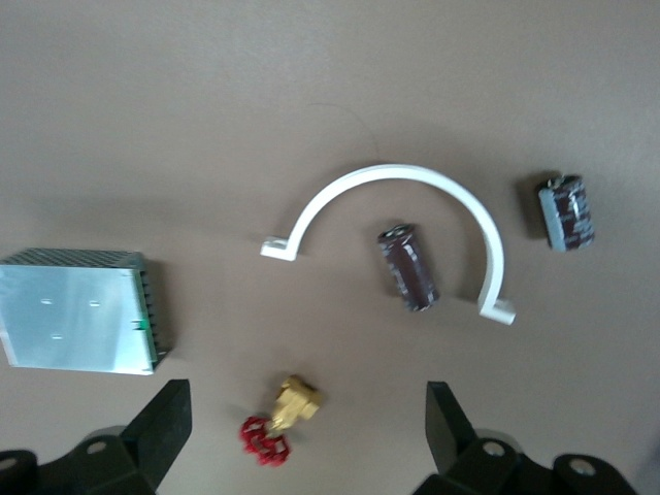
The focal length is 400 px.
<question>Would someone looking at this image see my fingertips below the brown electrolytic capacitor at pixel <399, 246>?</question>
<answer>Yes.</answer>
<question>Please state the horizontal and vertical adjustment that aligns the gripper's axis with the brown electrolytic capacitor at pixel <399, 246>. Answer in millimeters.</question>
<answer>To line the gripper up with the brown electrolytic capacitor at pixel <399, 246> in its own frame, it should move 59 millimeters right and 54 millimeters up.</answer>
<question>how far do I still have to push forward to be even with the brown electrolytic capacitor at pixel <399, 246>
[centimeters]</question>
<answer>Around 13.6 centimeters forward.</answer>
